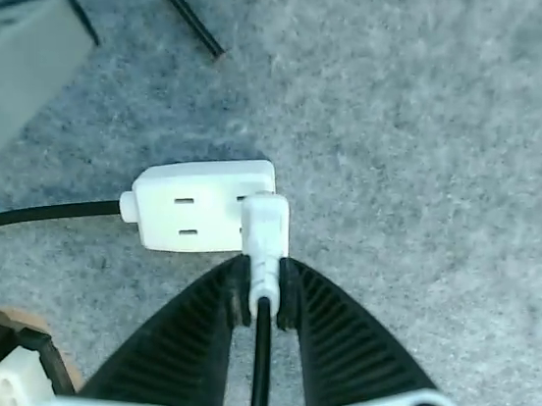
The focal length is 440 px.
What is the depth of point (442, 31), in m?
0.15
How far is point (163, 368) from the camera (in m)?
0.09
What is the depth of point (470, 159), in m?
0.17
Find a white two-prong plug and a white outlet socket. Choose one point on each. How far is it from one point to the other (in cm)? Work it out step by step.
White two-prong plug: at (264, 229), depth ≈ 13.6 cm
White outlet socket: at (193, 209), depth ≈ 16.1 cm
Offset across the image ≈ 2.8 cm
Depth offset = 16.1 - 13.6 = 2.5 cm
Distance = sqrt(offset across the image^2 + depth offset^2) = sqrt(2.8^2 + 2.5^2) = 3.8 cm
